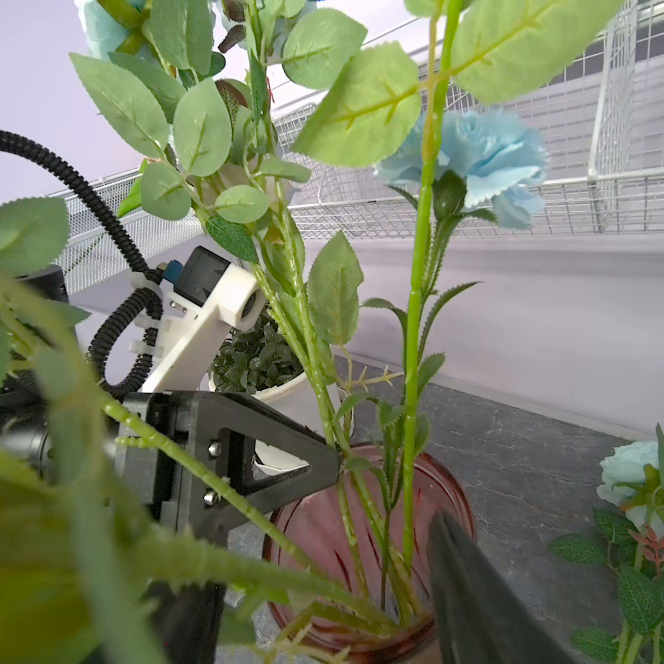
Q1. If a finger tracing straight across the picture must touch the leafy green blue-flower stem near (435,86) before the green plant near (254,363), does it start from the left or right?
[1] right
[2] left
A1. [1]

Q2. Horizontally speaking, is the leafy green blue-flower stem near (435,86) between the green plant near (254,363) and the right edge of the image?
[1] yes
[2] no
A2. [1]

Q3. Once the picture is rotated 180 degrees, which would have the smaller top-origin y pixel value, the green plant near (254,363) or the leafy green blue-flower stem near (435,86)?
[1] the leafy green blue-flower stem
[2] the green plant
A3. [2]

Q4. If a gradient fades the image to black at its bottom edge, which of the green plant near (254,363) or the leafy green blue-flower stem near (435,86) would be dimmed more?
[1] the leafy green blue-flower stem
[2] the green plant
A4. [2]

